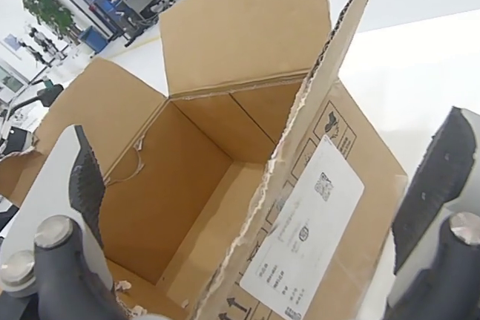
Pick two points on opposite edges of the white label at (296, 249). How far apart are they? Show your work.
True size ~ 12.6 cm
Edge pixels: (268, 306), (343, 156)
Size in the image = sqrt((343 - 268)**2 + (306 - 156)**2) = 168 px
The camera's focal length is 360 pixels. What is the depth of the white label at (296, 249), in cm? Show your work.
Depth = focal length * true size / size in the image = 360 * 12.6 / 168 = 27.0 cm
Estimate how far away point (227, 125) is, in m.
0.484
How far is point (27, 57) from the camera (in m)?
6.269
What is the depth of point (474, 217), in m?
0.072
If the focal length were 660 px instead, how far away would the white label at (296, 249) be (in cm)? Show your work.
Depth = focal length * true size / size in the image = 660 * 12.6 / 168 = 49.5 cm
